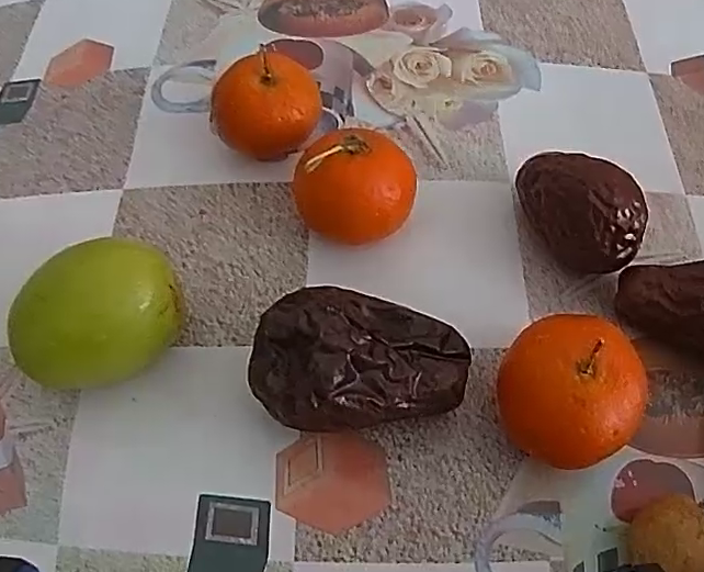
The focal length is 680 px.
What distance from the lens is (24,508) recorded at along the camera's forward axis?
168 mm

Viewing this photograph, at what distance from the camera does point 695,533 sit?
0.140 m

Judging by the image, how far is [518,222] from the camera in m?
0.215

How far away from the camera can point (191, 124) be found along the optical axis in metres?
0.239

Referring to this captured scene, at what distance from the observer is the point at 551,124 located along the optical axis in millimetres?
237

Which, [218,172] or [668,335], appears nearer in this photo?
[668,335]

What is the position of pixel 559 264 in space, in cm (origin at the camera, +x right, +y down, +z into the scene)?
(6.6, -0.8, 20.7)

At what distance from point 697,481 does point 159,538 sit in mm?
152

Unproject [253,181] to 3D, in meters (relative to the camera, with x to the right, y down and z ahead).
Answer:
(-0.033, -0.036, 0.226)

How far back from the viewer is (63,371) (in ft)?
0.548

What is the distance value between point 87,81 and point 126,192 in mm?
67

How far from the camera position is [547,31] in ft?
0.857

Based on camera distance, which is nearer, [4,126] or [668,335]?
[668,335]

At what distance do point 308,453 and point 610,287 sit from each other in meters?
0.107

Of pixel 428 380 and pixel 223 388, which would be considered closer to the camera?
pixel 428 380

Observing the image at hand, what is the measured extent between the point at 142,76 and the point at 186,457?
0.519 ft

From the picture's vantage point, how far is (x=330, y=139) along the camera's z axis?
0.196 meters

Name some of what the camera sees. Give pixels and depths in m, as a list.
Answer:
- green apple (94, 313): 0.164 m
